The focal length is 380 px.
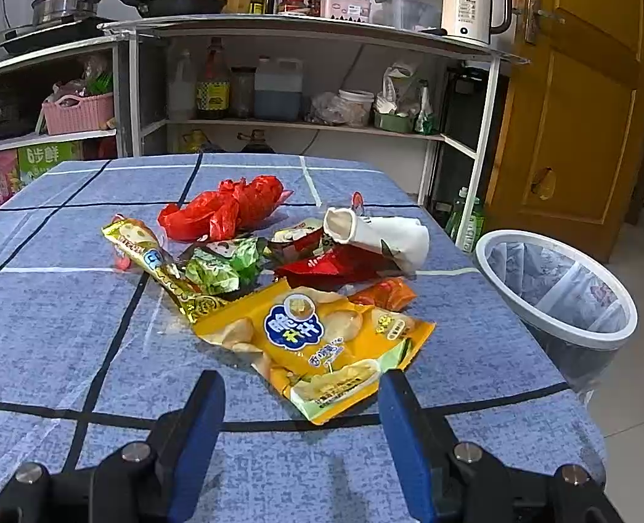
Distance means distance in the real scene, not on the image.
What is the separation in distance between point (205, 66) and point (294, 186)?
0.86m

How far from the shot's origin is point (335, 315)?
9.80 inches

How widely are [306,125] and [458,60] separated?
687mm

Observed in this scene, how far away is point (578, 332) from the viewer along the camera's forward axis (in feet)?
1.04

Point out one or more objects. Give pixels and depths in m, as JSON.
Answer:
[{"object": "yellow snack bag", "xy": [315, 340], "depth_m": 0.229}]

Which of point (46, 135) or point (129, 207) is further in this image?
point (46, 135)

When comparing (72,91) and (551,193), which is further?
(551,193)

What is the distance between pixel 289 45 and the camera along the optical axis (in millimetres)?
1198

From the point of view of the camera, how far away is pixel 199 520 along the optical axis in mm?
128

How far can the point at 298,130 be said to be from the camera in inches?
54.38

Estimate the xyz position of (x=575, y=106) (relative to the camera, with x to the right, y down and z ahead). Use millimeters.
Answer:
(914, -562, 1049)

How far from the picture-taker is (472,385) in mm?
220

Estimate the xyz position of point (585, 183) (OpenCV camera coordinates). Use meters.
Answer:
(1.042, -0.318, 1.207)

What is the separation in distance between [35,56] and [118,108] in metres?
0.32

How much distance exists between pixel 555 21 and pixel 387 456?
4.486 feet

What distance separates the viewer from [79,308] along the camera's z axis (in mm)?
240

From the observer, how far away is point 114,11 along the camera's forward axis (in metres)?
0.95

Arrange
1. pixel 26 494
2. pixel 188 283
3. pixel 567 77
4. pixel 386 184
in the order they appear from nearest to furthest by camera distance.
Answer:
pixel 26 494, pixel 188 283, pixel 386 184, pixel 567 77
